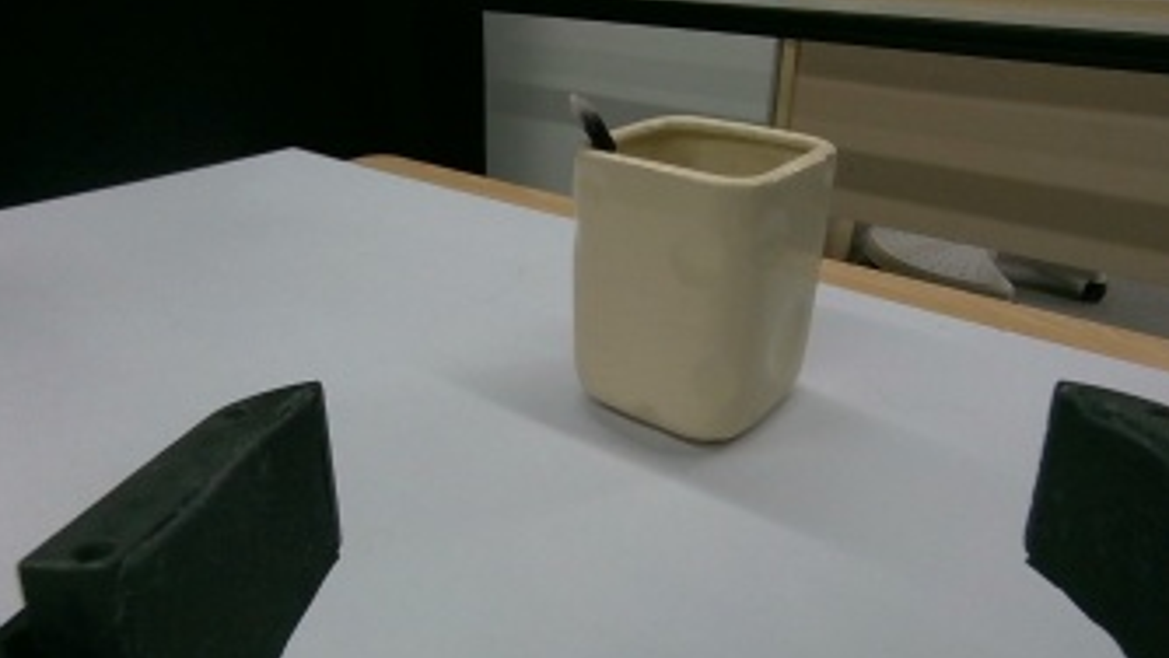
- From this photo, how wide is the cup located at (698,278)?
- About 9.5 cm, judging by the image.
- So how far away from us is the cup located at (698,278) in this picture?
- The cup located at (698,278) sits about 26.0 cm away.
